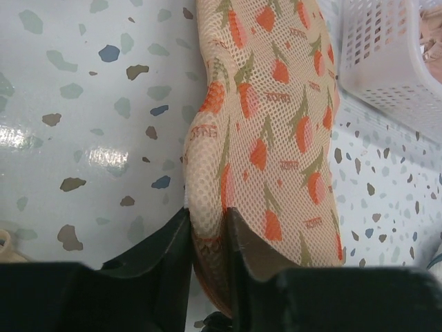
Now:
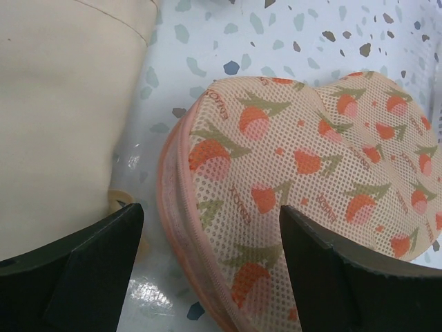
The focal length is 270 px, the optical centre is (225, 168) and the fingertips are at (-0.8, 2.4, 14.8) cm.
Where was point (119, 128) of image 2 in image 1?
out of view
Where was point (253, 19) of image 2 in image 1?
out of view
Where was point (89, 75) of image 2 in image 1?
out of view
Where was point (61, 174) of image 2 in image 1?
out of view
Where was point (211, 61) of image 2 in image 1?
[81, 50]
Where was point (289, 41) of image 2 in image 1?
[177, 9]
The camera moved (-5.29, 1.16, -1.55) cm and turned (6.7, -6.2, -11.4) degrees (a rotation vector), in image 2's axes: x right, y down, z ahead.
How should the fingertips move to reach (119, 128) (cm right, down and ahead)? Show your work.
Match in image 1: out of view, so can't triangulate
Depth by eye ≈ 15.2 cm
Right of the camera = (x - centre x) × depth / focal length = (119 - 225) × 15.2 / 270 = -6.0 cm
Down from the camera = (y - centre y) × depth / focal length = (128 - 168) × 15.2 / 270 = -2.3 cm
Offset = (right, down, depth) - fingertips = (-6.0, -2.3, 15.2) - (-0.8, 2.4, 14.8) = (-5.2, -4.7, 0.4) cm
Would the fingertips close on that exact spot? no
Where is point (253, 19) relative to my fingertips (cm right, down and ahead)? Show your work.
Match in image 1: out of view, so can't triangulate
Depth by eye ≈ 24.5 cm
Right of the camera = (x - centre x) × depth / focal length = (253 - 225) × 24.5 / 270 = 2.5 cm
Down from the camera = (y - centre y) × depth / focal length = (19 - 168) × 24.5 / 270 = -13.5 cm
Offset = (right, down, depth) - fingertips = (2.5, -13.5, 24.5) - (-0.8, 2.4, 14.8) = (3.3, -15.9, 9.7) cm
Would the fingertips close on that exact spot? no
